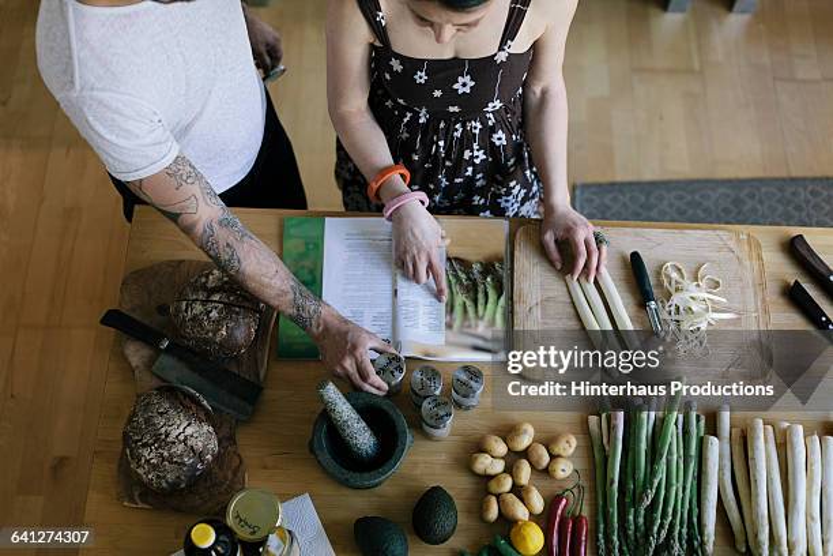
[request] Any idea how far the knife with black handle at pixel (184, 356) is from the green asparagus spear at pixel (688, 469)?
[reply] 0.90 meters
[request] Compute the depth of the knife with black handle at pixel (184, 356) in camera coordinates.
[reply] 2.14 meters
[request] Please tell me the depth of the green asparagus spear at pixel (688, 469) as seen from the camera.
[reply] 2.06 meters
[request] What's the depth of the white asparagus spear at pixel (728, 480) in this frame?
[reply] 2.06 meters
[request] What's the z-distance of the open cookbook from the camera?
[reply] 2.23 meters
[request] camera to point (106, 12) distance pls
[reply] 1.89 meters
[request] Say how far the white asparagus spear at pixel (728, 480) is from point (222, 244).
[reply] 0.96 meters
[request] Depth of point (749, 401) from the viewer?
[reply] 2.15 meters
